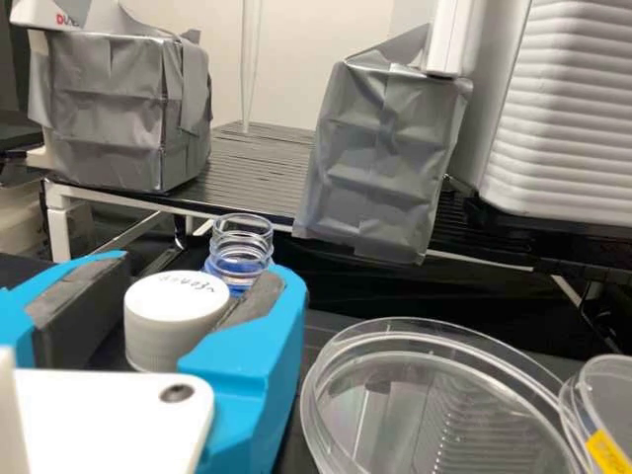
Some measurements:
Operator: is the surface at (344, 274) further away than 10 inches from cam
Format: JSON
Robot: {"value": true}
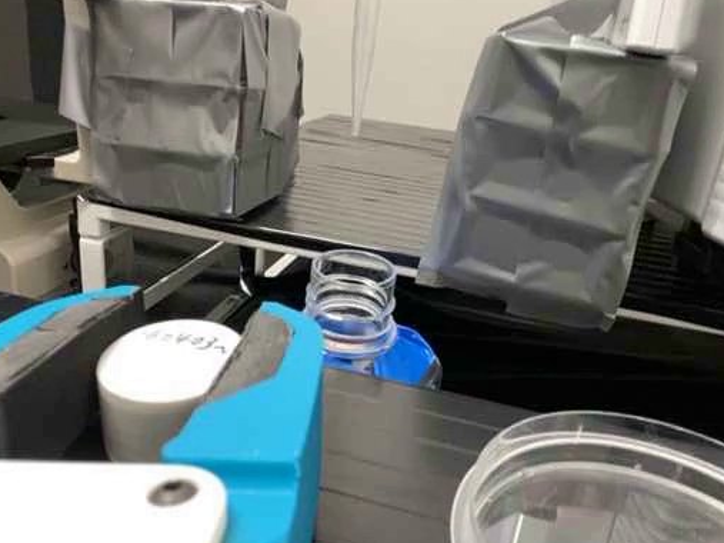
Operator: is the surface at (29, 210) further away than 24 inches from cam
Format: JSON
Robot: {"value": false}
